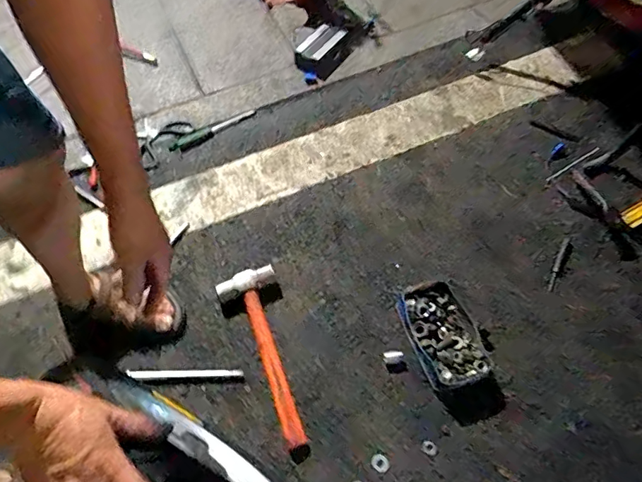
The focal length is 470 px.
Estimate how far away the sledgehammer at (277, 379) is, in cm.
83.4
